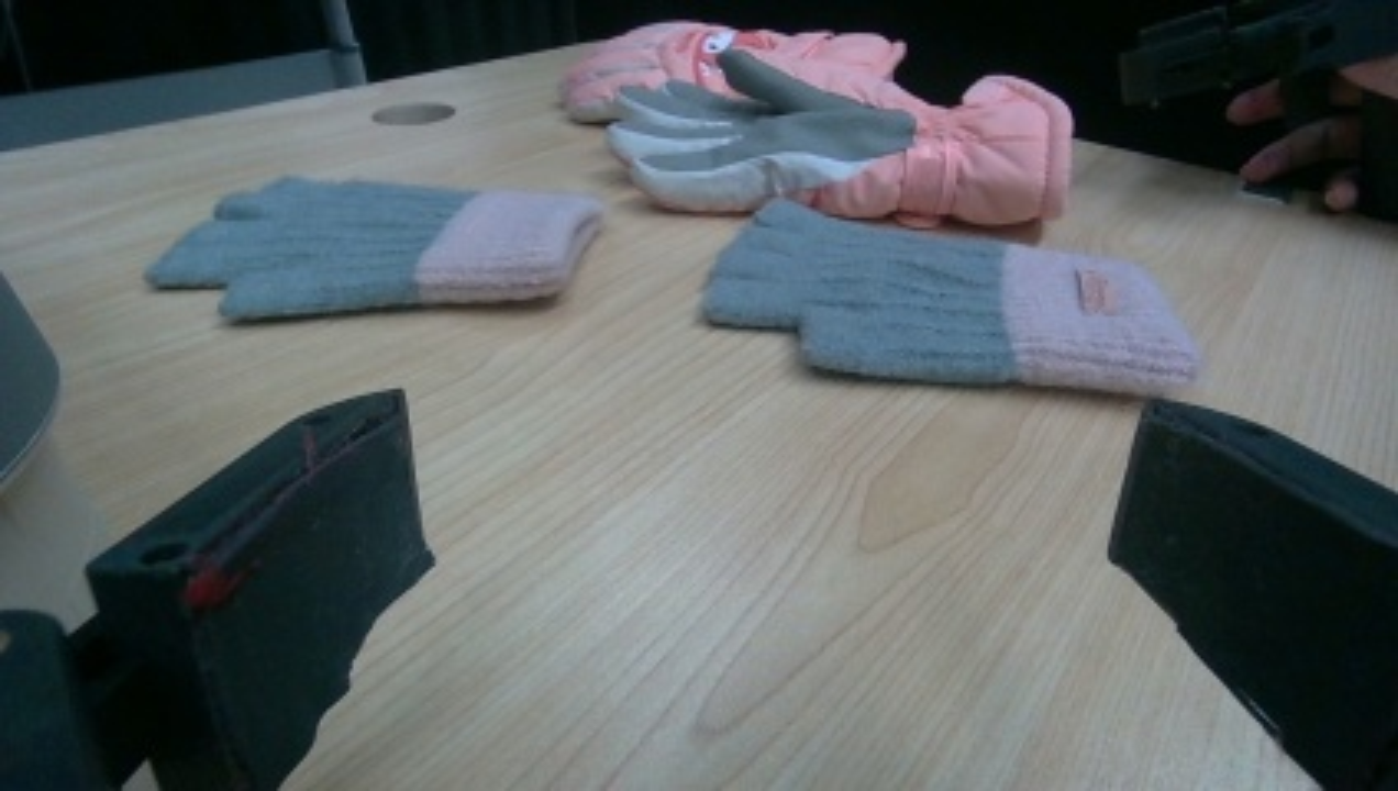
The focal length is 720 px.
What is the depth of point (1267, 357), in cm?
24.1
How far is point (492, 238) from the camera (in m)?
0.259
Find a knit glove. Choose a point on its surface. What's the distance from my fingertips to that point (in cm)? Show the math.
Where the fingertips would meet: pixel (760, 443), depth: about 11.4 cm
Knit glove: pixel (914, 304), depth: about 23.7 cm
Forward = object depth - fingertip depth = 23.7 - 11.4 = 12.3 cm
Right of the fingertips: about 6.2 cm
Down from the fingertips: about -3.8 cm
Total distance = sqrt(forward^2 + right^2 + down^2) = sqrt(12.3^2 + 6.2^2 + (-3.8)^2) = 14.3 cm
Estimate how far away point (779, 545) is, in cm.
16.9
